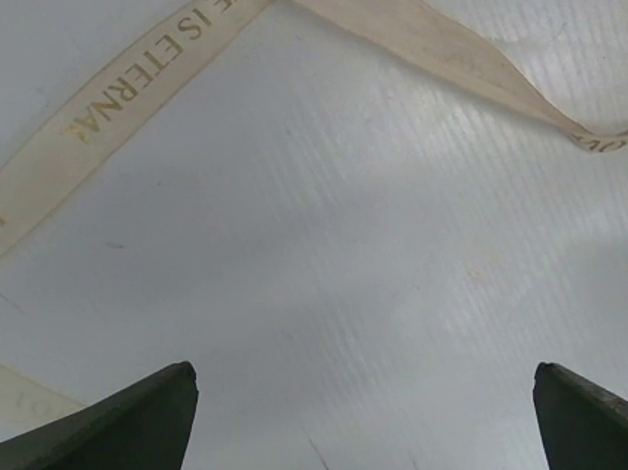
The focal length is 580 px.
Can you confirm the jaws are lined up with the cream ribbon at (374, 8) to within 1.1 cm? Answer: No
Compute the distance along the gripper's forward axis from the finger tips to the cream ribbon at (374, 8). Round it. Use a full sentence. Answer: Ignoring sideways offset, the cream ribbon at (374, 8) is ahead of the fingertips along the approach axis by 15 cm.
